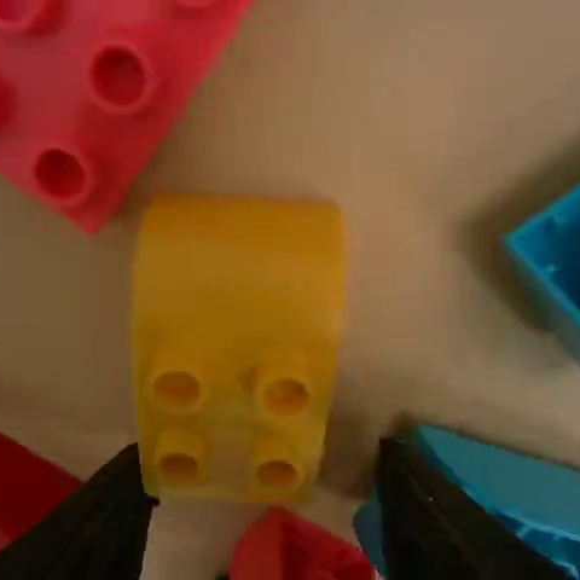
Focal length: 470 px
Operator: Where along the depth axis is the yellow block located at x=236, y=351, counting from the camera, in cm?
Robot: 7.2 cm
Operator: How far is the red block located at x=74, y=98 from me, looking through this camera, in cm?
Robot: 6.8 cm
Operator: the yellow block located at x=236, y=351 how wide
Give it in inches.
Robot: 1.2 in
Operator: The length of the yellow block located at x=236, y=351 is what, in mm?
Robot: 54 mm
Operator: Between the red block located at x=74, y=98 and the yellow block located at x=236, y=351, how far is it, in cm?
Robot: 4.4 cm
